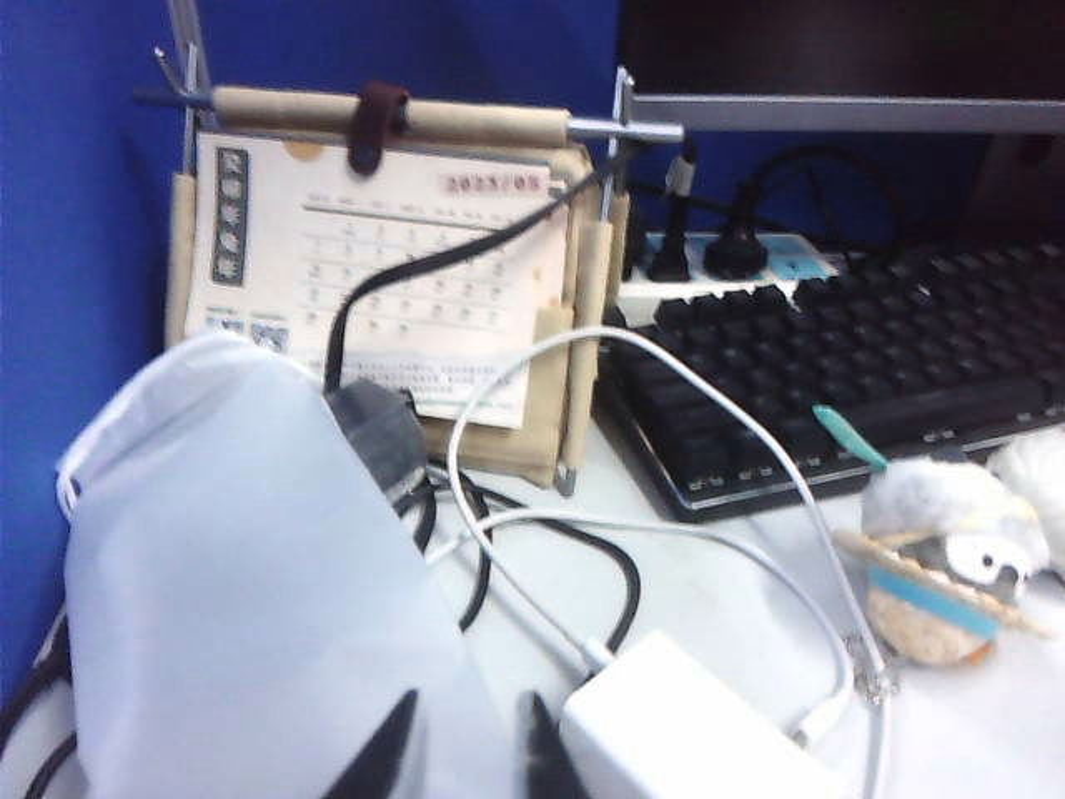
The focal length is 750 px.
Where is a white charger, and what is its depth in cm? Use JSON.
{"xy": [656, 728], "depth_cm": 20.9}
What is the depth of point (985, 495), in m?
0.252
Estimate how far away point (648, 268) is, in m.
0.461
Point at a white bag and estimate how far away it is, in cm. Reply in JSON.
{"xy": [257, 606], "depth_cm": 21.0}
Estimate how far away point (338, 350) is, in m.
0.307
